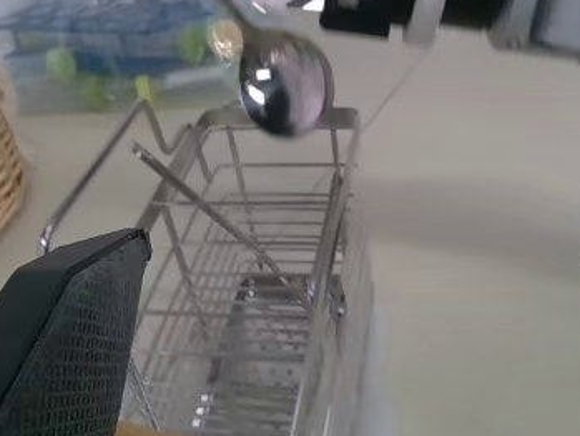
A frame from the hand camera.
Operator: hey which is further back, the surface at (301, 50) or the surface at (406, 350)
Reply in plain English.
Robot: The surface at (406, 350) lies farther out.
Operator: What distance is the surface at (429, 14) from the camera at in inches? Reply in plain English.
Robot: About 10.0 inches from the camera.
Operator: The surface at (67, 385) is less than 2 inches from camera, true? (yes/no)
Robot: No
